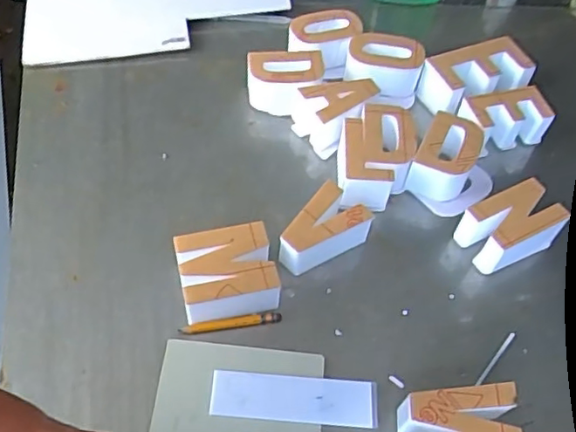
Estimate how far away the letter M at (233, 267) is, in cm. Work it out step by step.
Opposite edges: (180, 285), (277, 268)
Physical size parallel to the image plane ≈ 8.8 cm
Size in the image = √((277 - 180)² + (285 - 268)²) = 98 px
Focal length ≈ 590 px
Depth = focal length × physical size / size in the image = 590 × 8.8 / 98 = 53.0 cm
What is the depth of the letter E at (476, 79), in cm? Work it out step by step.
Opposite edges: (416, 97), (533, 61)
Physical size parallel to the image plane ≈ 14.0 cm
Size in the image = √((533 - 416)² + (97 - 61)²) = 122 px
Depth = focal length × physical size / size in the image = 590 × 14.0 / 122 = 67.7 cm
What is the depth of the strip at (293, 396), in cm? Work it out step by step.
Opposite edges: (210, 393), (375, 407)
Physical size parallel to the image plane ≈ 13.8 cm
Size in the image = √((375 - 210)² + (407 - 393)²) = 166 px
Depth = focal length × physical size / size in the image = 590 × 13.8 / 166 = 49.0 cm
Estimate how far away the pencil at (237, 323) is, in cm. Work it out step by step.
Opposite edges: (181, 331), (281, 316)
Physical size parallel to the image plane ≈ 9.1 cm
Size in the image = √((281 - 181)² + (331 - 316)²) = 101 px
Depth = focal length × physical size / size in the image = 590 × 9.1 / 101 = 53.2 cm
